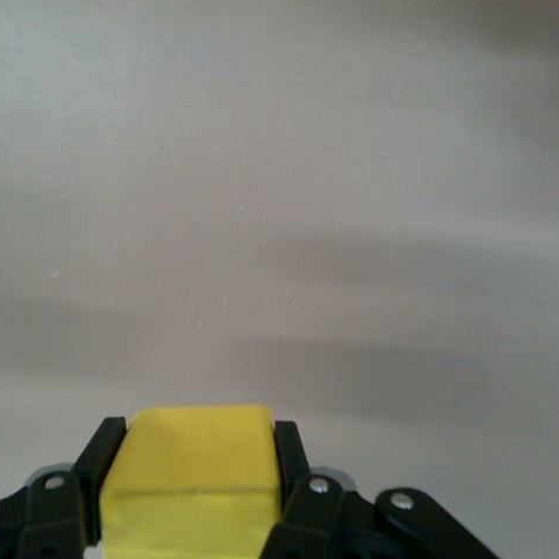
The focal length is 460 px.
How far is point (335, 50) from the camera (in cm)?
28.2
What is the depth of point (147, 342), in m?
0.341
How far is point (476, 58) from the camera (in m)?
0.281
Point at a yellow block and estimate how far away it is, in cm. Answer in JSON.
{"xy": [191, 491], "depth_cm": 11.6}
